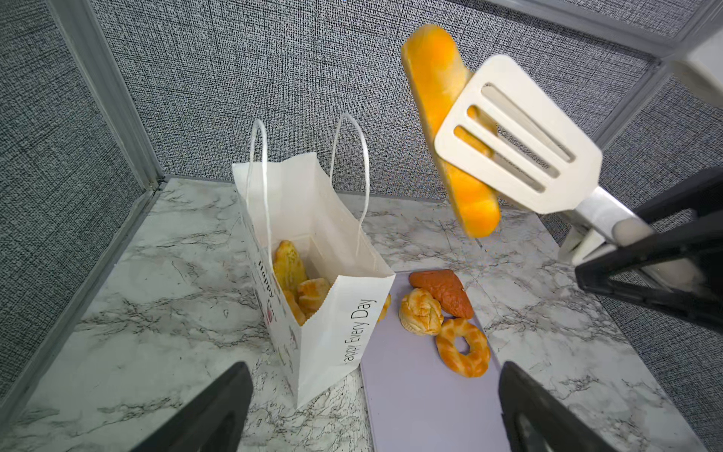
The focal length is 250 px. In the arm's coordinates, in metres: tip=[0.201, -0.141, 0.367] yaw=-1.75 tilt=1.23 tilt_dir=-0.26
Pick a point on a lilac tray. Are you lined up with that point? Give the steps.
Lilac tray: pixel (433, 410)
Where the gripper would land if it went straight down: below the picture
Gap right in the picture: about 0.189 m
Gap up in the picture: about 0.057 m
Picture right, in the arm's axes = (cos(yaw), sin(yaw)) = (cos(-1.75), sin(-1.75)) = (-0.178, -0.984)
Picture up, in the arm's axes = (-sin(yaw), cos(yaw)) = (0.984, -0.178)
Move = gap right * picture right + gap up * picture up = 0.189 * (-0.178, -0.984) + 0.057 * (0.984, -0.178) = (0.022, -0.196) m
Goal = tip + move = (0.201, -0.141) + (0.022, -0.196) = (0.223, -0.337) m
Distance to move = sqrt(0.022^2 + (-0.196)^2) = 0.197 m
Lined up (within 0.02 m)? 0.197 >= 0.02, so no
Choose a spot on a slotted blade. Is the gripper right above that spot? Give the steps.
Slotted blade: pixel (548, 177)
Where the gripper would land if it went straight down: below the picture
Gap right in the picture: about 0.091 m
Gap up in the picture: about 0.087 m
Picture right, in the arm's axes = (cos(yaw), sin(yaw)) = (cos(-1.75), sin(-1.75)) = (-0.178, -0.984)
Picture up, in the arm's axes = (-sin(yaw), cos(yaw)) = (0.984, -0.178)
Move = gap right * picture right + gap up * picture up = 0.091 * (-0.178, -0.984) + 0.087 * (0.984, -0.178) = (0.069, -0.105) m
Goal = tip + move = (0.201, -0.141) + (0.069, -0.105) = (0.270, -0.246) m
Distance to move = sqrt(0.069^2 + (-0.105)^2) = 0.126 m
Lined up (within 0.02 m)? 0.126 >= 0.02, so no
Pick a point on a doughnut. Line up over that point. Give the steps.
Doughnut: pixel (468, 364)
Where the gripper would land if it went straight down: below the picture
Gap right in the picture: about 0.259 m
Gap up in the picture: about 0.119 m
Picture right, in the arm's axes = (cos(yaw), sin(yaw)) = (cos(-1.75), sin(-1.75)) = (-0.178, -0.984)
Picture up, in the arm's axes = (-sin(yaw), cos(yaw)) = (0.984, -0.178)
Move = gap right * picture right + gap up * picture up = 0.259 * (-0.178, -0.984) + 0.119 * (0.984, -0.178) = (0.071, -0.276) m
Goal = tip + move = (0.201, -0.141) + (0.071, -0.276) = (0.272, -0.417) m
Distance to move = sqrt(0.071^2 + (-0.276)^2) = 0.285 m
Lined up before the move (within 0.02 m)? 0.285 >= 0.02, so no
